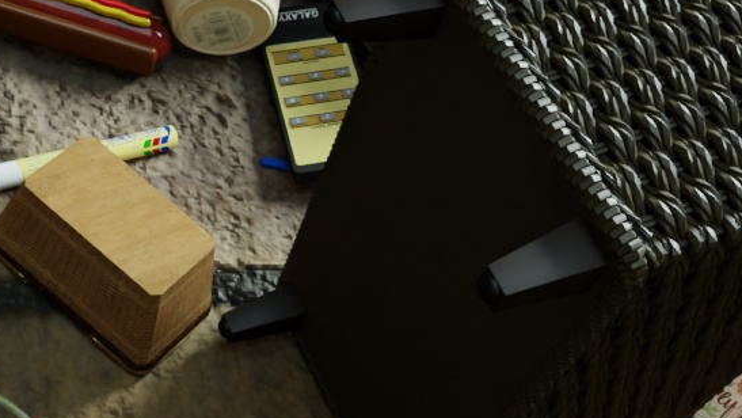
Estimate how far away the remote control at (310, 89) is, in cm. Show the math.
Edge pixels: (310, 5), (310, 173)
Actual span across the view ≈ 10.4 cm
Span in the image = 173 - 5 = 168 px
Focal length ≈ 1240 px
Distance = focal length × actual span / span in the image = 1240 × 10.4 / 168 = 76.8 cm
